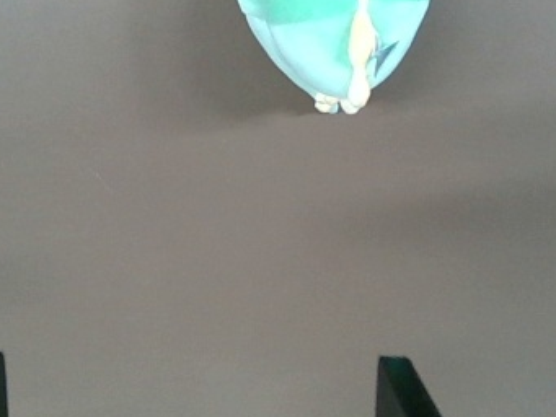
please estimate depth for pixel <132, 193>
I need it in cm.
56.8 cm.

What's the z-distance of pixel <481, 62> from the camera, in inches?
21.6 in.

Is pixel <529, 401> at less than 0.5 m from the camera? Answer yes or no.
No.

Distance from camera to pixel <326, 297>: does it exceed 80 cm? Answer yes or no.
No.

